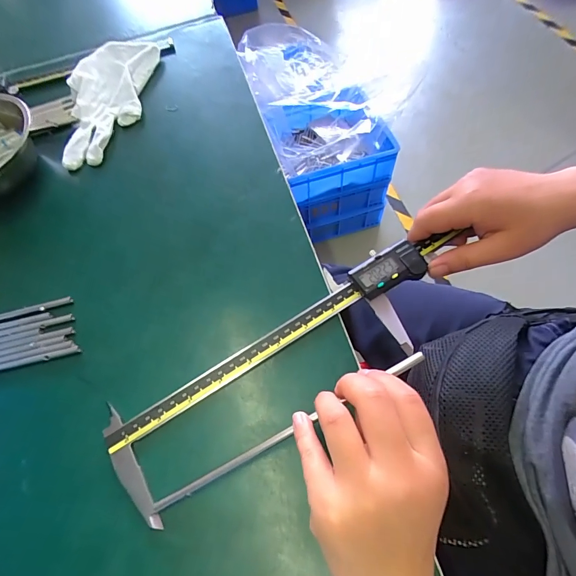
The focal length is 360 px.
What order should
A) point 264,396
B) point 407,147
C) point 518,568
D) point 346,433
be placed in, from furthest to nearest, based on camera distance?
point 407,147
point 518,568
point 264,396
point 346,433

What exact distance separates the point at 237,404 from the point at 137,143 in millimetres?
305

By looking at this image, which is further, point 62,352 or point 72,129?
point 72,129

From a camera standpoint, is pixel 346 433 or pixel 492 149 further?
pixel 492 149

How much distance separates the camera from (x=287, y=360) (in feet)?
0.90

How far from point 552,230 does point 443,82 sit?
1.28 metres

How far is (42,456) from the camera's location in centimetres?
26.3

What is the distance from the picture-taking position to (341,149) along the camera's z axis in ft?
3.21

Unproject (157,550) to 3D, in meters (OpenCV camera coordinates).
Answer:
(-0.083, 0.168, 0.228)

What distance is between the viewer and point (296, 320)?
0.28 meters

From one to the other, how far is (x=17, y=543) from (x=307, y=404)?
0.21 meters

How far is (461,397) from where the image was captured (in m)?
0.32

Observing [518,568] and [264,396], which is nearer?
[264,396]

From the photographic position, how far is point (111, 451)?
254mm

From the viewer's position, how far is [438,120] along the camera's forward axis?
1.28m

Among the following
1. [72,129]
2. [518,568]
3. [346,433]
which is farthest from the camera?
[72,129]

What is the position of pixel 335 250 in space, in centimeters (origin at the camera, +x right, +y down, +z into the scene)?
(16.0, -12.6, 119.9)

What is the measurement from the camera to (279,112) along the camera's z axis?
96.1 cm

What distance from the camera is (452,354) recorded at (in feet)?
1.16

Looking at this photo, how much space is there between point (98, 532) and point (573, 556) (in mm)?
331

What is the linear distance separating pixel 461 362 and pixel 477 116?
128.9 centimetres

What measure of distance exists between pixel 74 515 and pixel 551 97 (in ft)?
5.63

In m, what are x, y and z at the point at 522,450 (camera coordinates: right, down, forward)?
(0.198, 0.137, 0.303)
